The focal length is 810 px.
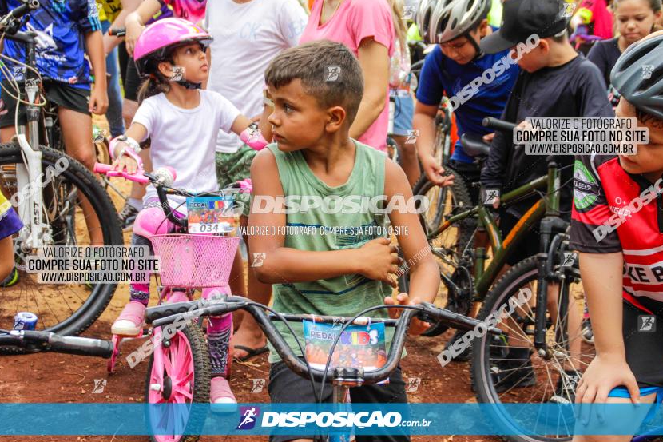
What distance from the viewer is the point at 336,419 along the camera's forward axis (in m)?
2.24

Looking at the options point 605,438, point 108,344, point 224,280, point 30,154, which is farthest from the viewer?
point 30,154

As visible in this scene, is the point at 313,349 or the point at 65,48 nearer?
the point at 313,349

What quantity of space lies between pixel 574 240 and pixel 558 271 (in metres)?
1.45

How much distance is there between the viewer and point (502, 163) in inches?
191

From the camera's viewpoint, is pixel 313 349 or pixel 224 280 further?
pixel 224 280

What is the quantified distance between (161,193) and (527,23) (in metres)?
2.23

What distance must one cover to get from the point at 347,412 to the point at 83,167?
3217 millimetres

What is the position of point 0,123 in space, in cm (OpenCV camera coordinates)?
(-220, -65, 537)

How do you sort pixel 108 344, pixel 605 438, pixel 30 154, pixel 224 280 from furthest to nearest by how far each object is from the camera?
pixel 30 154
pixel 224 280
pixel 605 438
pixel 108 344

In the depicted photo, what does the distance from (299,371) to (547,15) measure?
3.05 metres

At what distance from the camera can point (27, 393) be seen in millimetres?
4440

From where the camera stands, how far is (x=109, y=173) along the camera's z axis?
382cm

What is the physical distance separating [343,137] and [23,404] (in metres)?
2.55

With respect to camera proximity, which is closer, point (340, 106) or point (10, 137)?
point (340, 106)

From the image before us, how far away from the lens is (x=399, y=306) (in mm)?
2346

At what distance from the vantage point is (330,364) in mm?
2261

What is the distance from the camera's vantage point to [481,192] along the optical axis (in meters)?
4.97

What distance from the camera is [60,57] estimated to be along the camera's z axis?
210 inches

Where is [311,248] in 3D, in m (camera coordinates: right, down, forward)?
(-0.07, 0.10, 2.80)

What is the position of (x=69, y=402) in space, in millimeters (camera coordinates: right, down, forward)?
(-1419, 984, 4389)

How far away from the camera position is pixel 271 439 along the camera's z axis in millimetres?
2520

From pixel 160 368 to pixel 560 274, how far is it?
2083mm
